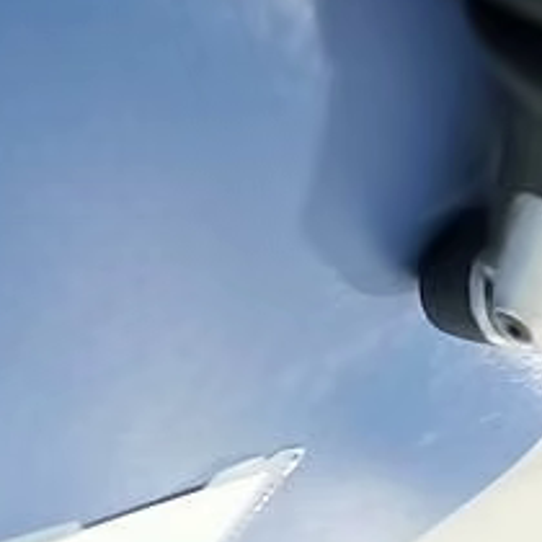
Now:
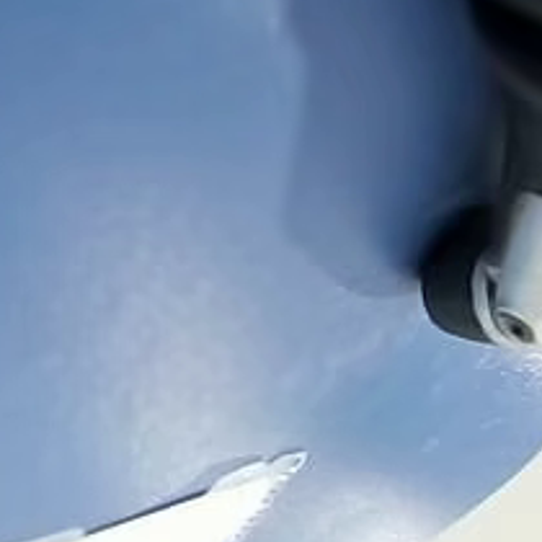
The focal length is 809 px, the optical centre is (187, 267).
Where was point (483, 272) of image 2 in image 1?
on the gripper
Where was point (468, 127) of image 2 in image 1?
on the gripper
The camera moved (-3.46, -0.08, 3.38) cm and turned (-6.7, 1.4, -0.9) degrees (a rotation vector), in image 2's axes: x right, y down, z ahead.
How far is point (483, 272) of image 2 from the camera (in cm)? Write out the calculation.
Match in image 1: it moves with the camera, so can't triangulate
Estimated depth ≈ 11.6 cm
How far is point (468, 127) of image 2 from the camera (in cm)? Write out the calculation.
Match in image 1: it moves with the camera, so can't triangulate
Estimated depth ≈ 10.2 cm
